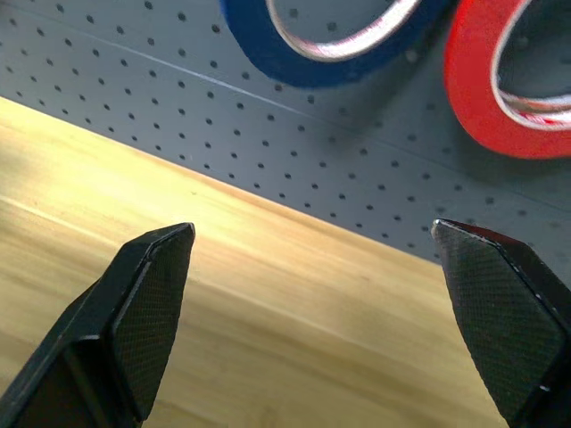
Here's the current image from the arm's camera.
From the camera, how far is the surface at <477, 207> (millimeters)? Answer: Approximately 277 millimeters.
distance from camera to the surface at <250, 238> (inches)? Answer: Approximately 11.3 inches.
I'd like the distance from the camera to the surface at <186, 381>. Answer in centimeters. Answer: Approximately 21.4 centimeters.
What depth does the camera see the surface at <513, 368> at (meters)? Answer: Approximately 0.067 meters.
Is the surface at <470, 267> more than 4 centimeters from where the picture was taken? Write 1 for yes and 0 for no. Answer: 1
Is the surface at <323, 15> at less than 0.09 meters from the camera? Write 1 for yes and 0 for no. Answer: 0
